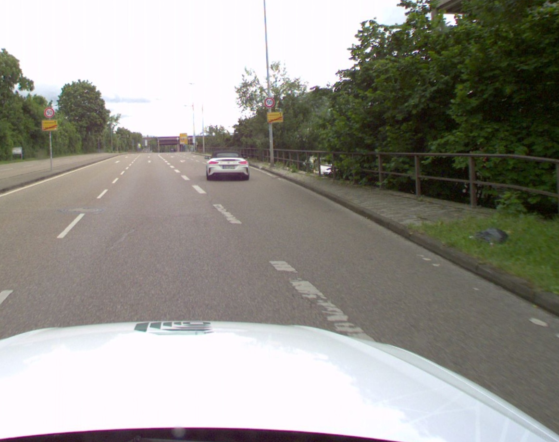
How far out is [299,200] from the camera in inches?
527

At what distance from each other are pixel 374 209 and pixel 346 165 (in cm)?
588

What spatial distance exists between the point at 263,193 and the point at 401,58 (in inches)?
215

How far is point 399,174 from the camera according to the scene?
14.1 meters

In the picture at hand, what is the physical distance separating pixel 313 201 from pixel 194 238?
586 centimetres

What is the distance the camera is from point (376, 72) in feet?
41.8

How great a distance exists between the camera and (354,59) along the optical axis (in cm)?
1389

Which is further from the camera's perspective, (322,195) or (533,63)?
(322,195)

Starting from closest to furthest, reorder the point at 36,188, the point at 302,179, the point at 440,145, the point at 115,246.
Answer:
1. the point at 115,246
2. the point at 440,145
3. the point at 36,188
4. the point at 302,179

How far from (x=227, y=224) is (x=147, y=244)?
2.27 meters

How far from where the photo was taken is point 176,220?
9.39 meters

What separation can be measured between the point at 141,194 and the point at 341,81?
7.34 meters

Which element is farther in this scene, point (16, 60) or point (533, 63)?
point (16, 60)

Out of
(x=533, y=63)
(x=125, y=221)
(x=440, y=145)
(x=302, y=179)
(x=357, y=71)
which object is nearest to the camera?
(x=125, y=221)

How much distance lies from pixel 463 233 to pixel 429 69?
6884 millimetres

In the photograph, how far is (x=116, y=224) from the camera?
8702 millimetres

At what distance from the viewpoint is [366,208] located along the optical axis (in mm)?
10828

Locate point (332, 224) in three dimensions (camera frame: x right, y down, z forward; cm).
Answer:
(91, 4, 944)

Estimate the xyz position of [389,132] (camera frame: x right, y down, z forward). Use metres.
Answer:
(2.72, -2.32, 12.93)

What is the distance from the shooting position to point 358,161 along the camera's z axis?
1532 centimetres

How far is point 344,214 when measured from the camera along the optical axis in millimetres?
10709

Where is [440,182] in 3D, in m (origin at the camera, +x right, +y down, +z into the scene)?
(4.00, -1.09, 13.50)

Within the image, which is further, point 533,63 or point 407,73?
point 407,73
